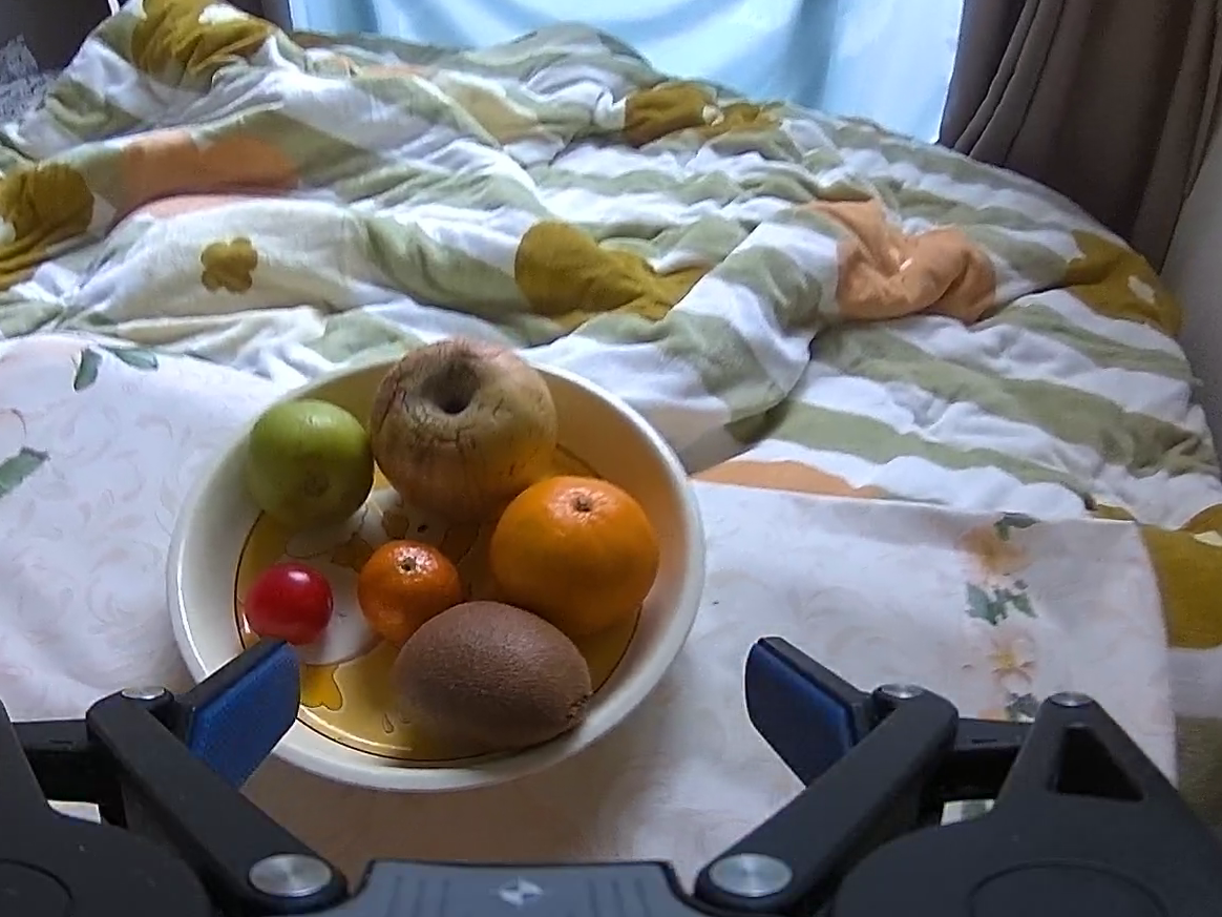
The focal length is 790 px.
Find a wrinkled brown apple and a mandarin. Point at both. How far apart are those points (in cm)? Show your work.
Wrinkled brown apple: at (466, 431), depth: about 27.7 cm
Mandarin: at (412, 589), depth: about 26.3 cm
Offset in the image plane: about 5.7 cm
Depth offset = 27.7 - 26.3 = 1.4 cm
Total distance = sqrt(offset in the image plane^2 + depth offset^2) = sqrt(5.7^2 + 1.4^2) = 5.9 cm
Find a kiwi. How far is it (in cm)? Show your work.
Location: (490, 673)
Edges: (391, 692), (587, 664)
Apparent span = sqrt((587 - 391)^2 + (692 - 664)^2) = 198 px
Physical span: about 6.2 cm
Distance from the camera = focal length * physical span / apparent span = 790 * 6.2 / 198 = 24.7 cm
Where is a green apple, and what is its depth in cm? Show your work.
Location: (308, 460)
Edges: (249, 432), (367, 497)
Apparent span = sqrt((367 - 249)^2 + (497 - 432)^2) = 135 px
Physical span: about 5.4 cm
Distance from the camera = focal length * physical span / apparent span = 790 * 5.4 / 135 = 31.6 cm
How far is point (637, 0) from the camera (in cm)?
123.2
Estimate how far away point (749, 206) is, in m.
0.82
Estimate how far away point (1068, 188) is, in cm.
101.8
